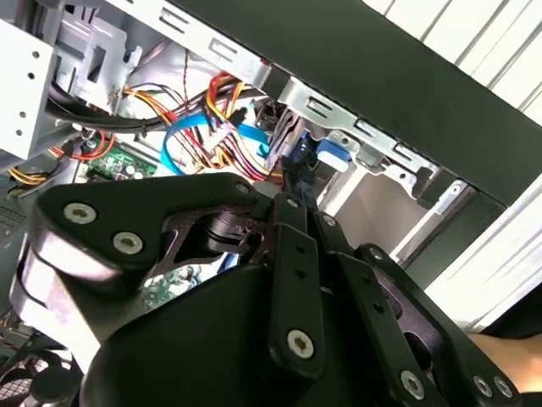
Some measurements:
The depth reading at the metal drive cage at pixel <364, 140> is 157 mm.
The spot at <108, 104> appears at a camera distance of 263 mm.
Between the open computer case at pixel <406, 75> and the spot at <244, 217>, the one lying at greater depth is the open computer case at pixel <406, 75>.
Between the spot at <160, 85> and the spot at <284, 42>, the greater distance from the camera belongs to the spot at <160, 85>.
